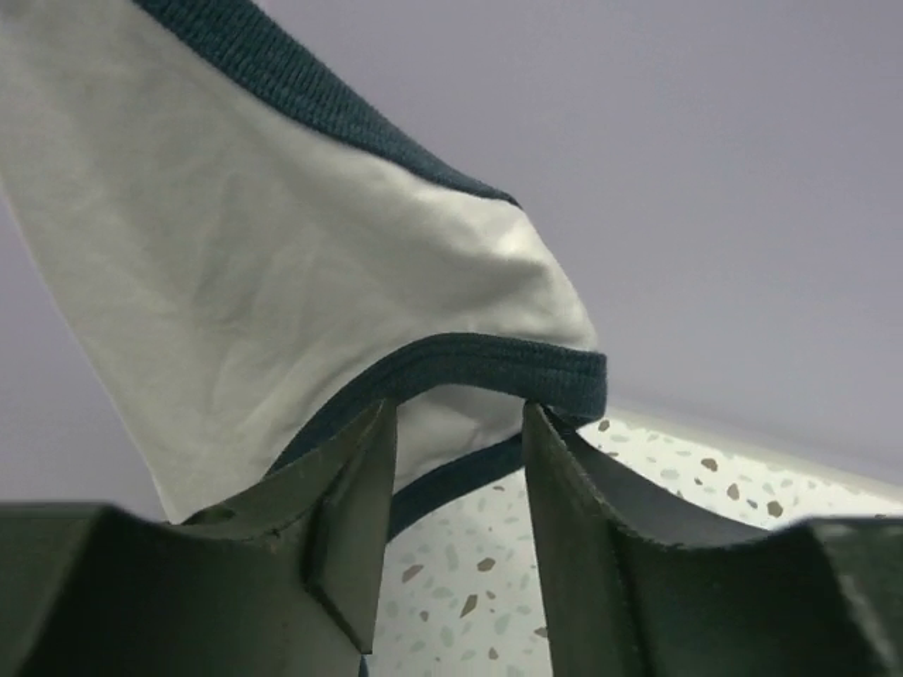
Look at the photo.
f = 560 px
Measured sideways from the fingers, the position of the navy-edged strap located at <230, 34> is 0.057 metres left.
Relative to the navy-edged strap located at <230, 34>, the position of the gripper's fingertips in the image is lower.
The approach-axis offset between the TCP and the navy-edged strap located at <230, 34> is 0.066 metres.
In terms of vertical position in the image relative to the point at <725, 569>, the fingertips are further up.
